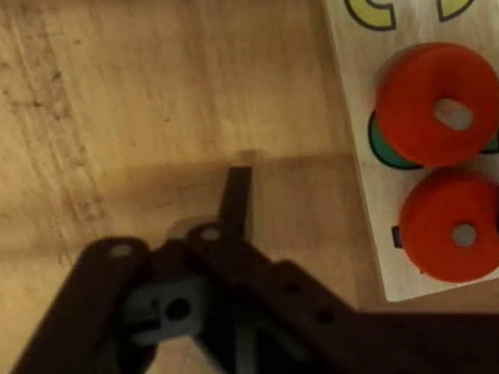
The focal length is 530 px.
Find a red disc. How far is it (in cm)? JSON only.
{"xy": [452, 200], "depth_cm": 16.3}
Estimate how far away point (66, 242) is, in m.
0.180
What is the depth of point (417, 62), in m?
0.155
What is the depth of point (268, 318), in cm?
8.6
